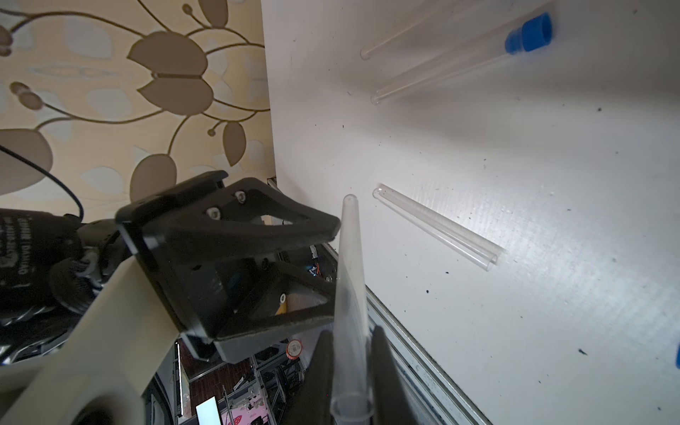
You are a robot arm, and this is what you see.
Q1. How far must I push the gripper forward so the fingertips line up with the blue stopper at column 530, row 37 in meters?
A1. 0.108

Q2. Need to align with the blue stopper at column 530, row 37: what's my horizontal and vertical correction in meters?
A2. 0.108 right and 0.109 up

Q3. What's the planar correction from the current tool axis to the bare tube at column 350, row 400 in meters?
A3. 0.001 right and 0.003 down

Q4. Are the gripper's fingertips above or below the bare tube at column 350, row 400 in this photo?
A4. above

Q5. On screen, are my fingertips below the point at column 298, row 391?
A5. no

